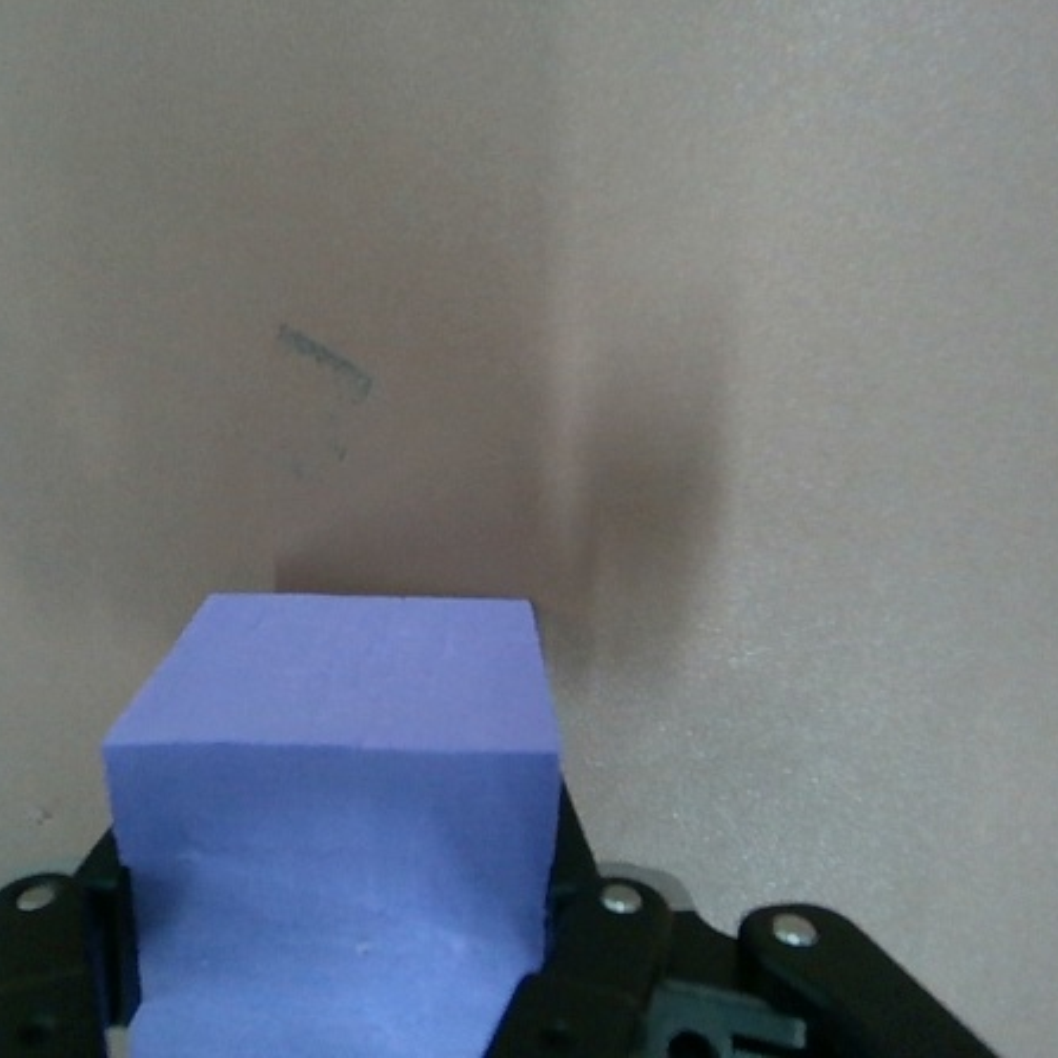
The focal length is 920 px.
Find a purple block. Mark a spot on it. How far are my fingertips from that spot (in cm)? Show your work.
Where the fingertips would meet: pixel (355, 846), depth ≈ 16.4 cm
Purple block: pixel (335, 762), depth ≈ 11.4 cm
Ahead = object depth - fingertip depth = 11.4 - 16.4 = -5.0 cm
Right of the fingertips ≈ 0.1 cm
Down from the fingertips ≈ -3.0 cm
Total distance = sqrt(ahead^2 + right^2 + down^2) = sqrt((-5.0)^2 + 0.1^2 + (-3.0)^2) = 5.8 cm
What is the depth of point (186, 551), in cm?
18.2
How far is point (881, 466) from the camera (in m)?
0.15
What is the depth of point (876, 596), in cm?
16.0
